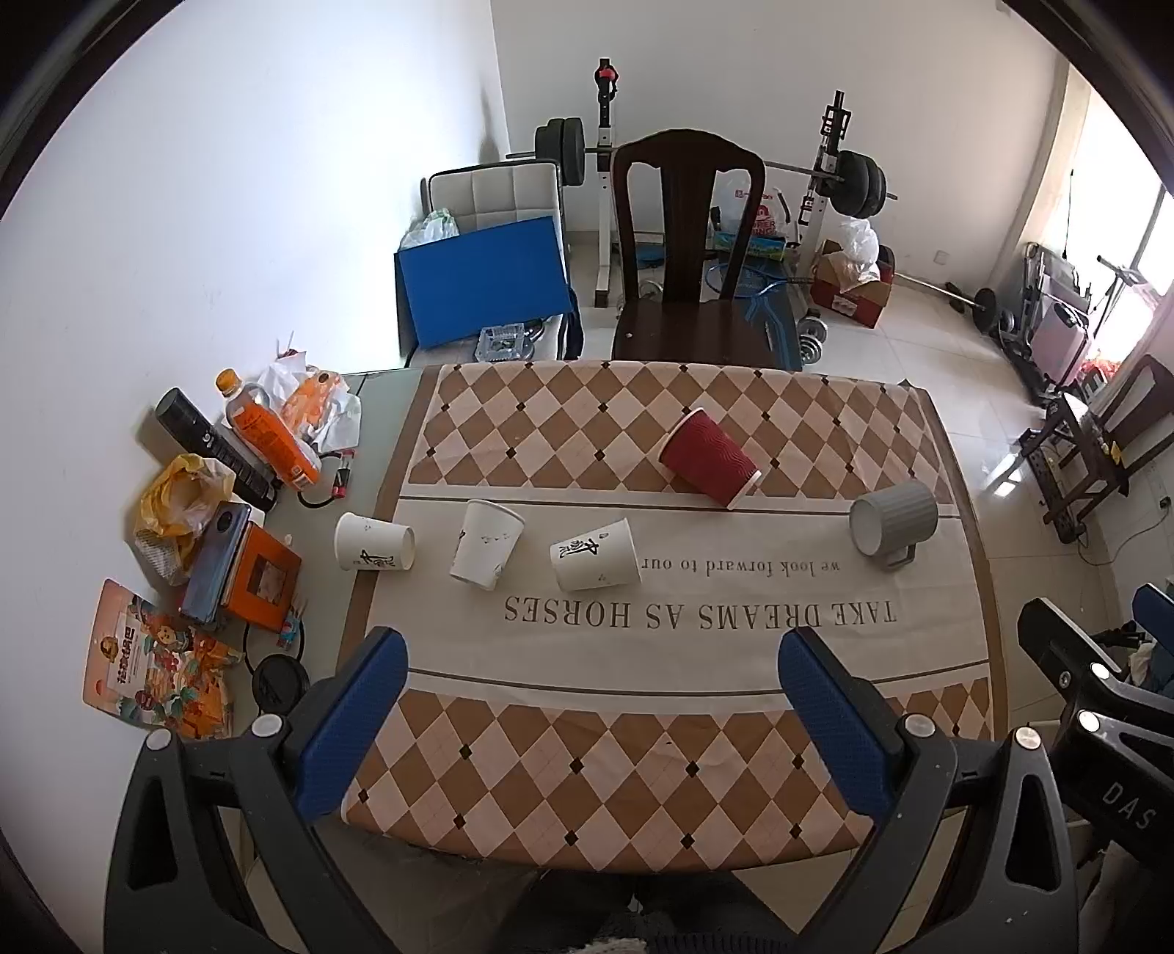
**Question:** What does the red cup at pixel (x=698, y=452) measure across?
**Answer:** 3.0 in

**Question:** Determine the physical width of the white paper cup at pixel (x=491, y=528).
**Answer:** 2.4 in

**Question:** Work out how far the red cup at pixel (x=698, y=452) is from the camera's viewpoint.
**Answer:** 20.7 in

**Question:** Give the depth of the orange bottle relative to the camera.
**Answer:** 18.0 in

